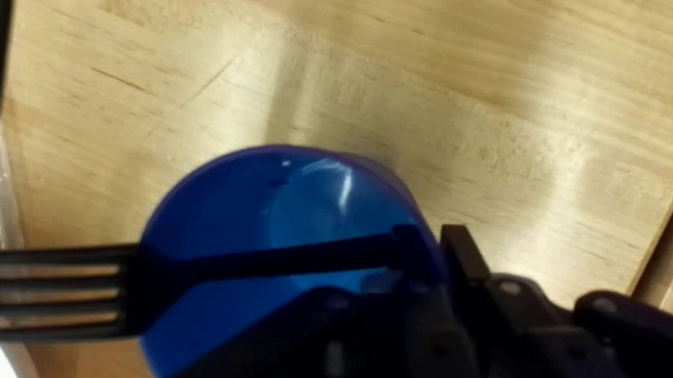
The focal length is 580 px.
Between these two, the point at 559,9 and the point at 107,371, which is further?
the point at 107,371

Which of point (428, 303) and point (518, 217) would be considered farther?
point (518, 217)

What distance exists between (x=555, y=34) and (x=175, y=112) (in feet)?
0.559

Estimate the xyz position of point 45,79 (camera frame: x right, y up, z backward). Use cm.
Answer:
(-13.5, 5.0, -26.8)

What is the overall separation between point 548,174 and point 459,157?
0.039m

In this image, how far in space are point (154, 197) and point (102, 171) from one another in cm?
2.7

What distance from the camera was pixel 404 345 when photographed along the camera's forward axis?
0.326 feet

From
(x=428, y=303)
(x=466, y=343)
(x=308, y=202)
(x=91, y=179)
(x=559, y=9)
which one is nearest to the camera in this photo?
(x=466, y=343)

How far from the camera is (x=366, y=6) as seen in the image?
0.253 m

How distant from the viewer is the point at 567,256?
258 millimetres

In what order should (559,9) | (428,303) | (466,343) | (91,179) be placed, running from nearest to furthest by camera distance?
(466,343)
(428,303)
(559,9)
(91,179)

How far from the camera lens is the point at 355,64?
10.08 inches

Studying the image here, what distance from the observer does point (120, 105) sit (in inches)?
10.47

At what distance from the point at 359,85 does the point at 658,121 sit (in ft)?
0.424

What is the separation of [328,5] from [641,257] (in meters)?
0.177

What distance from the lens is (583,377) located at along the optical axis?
9.1 cm

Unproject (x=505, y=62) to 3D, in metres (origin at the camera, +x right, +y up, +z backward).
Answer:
(0.073, 0.055, -0.252)

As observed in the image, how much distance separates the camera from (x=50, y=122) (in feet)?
0.883

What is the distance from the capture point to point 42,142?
271 mm

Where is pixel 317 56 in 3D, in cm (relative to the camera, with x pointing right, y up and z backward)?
(-0.9, 5.9, -25.7)

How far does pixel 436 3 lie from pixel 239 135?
0.104 metres

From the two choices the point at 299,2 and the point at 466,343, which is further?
the point at 299,2

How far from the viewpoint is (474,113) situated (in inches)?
10.03
